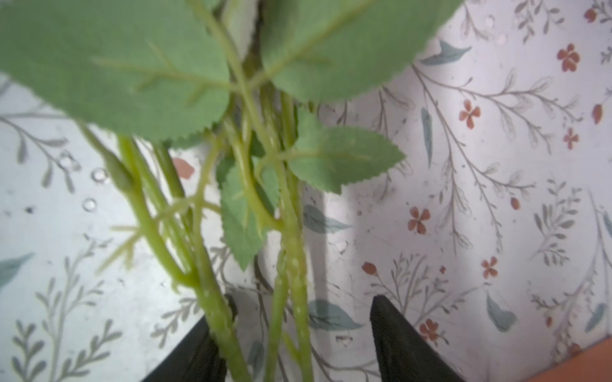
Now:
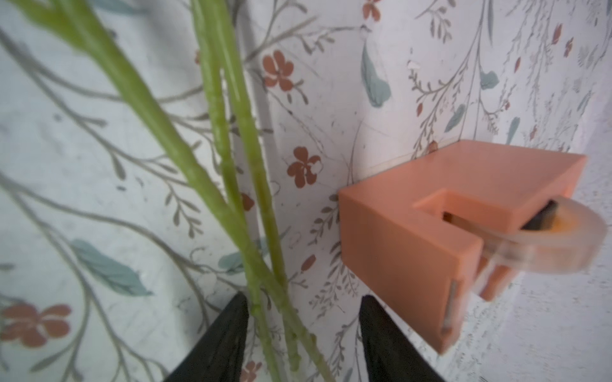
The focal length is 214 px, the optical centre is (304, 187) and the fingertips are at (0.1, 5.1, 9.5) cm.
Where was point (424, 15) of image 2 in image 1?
[536, 255]
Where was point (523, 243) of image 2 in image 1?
out of view
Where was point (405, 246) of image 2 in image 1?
out of view
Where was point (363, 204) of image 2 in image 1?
out of view
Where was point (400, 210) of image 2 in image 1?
out of view
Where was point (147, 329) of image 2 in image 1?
out of view
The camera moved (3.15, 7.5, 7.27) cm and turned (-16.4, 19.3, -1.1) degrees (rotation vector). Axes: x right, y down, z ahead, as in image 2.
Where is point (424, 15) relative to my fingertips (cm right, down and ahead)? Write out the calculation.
In image 1: (536, 255)
Lens distortion: small, but non-square pixels can throw off triangulation
Depth ~ 10.3 cm
Right of the camera ~ 5.8 cm
Down from the camera ~ -7.8 cm
From the fingertips = (right, down, depth) - fingertips = (5.8, -7.8, 10.3) - (0.1, 5.1, 9.5) = (5.7, -12.9, 0.8) cm
Between the fingers? no
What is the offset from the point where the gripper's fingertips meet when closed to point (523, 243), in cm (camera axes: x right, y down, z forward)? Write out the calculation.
In image 1: out of view, so can't triangulate
Depth ~ 8.4 cm
Right of the camera = (x - centre x) * depth / focal length = (523 - 304) * 8.4 / 214 = 8.6 cm
Down from the camera = (y - centre y) * depth / focal length = (243 - 187) * 8.4 / 214 = 2.2 cm
From the fingertips = (right, down, depth) - fingertips = (8.6, 2.2, 8.4) - (0.1, 5.1, 9.5) = (8.5, -2.9, -1.1) cm
Between the fingers? no
